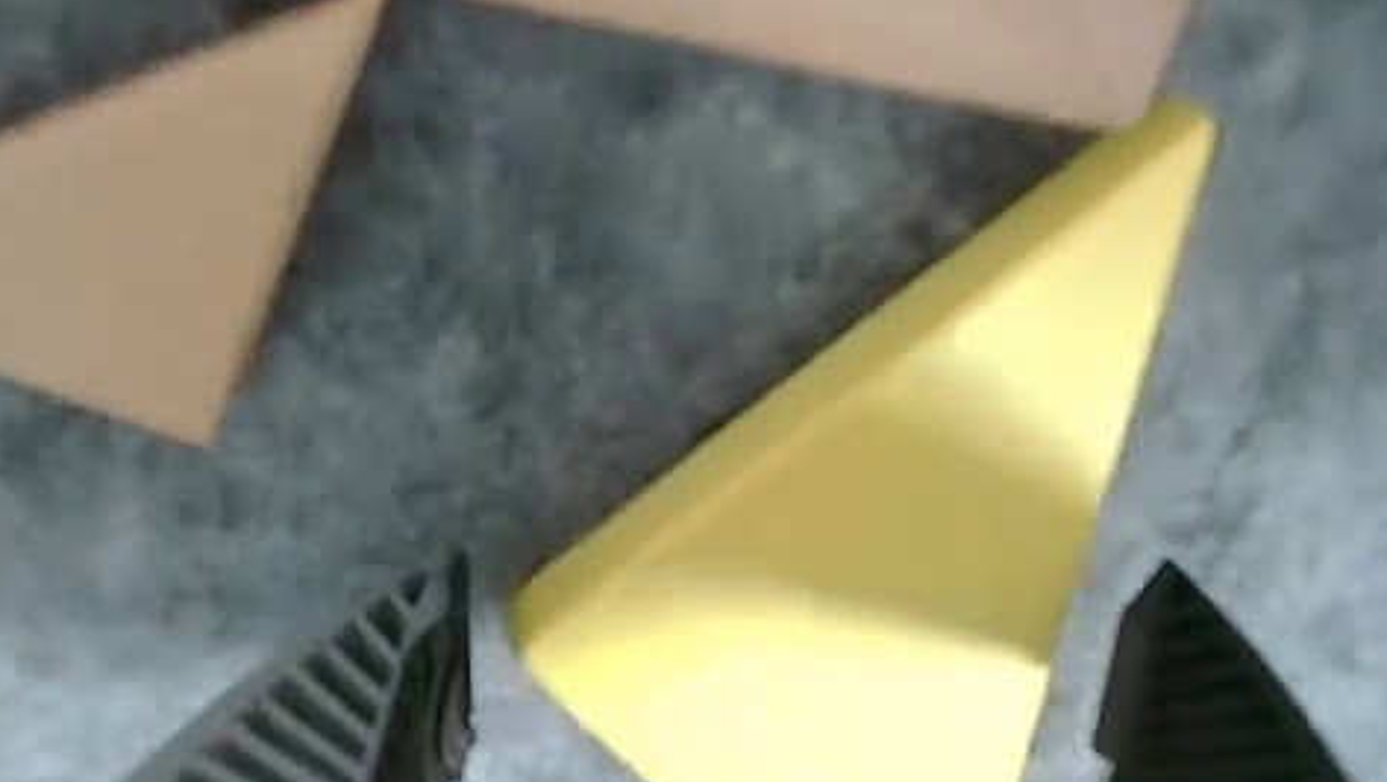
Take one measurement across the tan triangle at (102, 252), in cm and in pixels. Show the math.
True size ≈ 2.6 cm
Opposite edges: (44, 114), (182, 439)
Size in pixels = √((182 - 44)² + (439 - 114)²) = 353 px
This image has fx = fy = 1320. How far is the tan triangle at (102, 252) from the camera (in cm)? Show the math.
Depth = focal length × true size / size in pixels = 1320 × 2.6 / 353 = 9.7 cm
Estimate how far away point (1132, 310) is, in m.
0.12
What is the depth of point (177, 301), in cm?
10.0
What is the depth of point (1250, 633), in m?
0.14
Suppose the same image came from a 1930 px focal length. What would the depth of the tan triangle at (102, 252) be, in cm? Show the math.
Depth = focal length × true size / size in pixels = 1930 × 2.6 / 353 = 14.2 cm
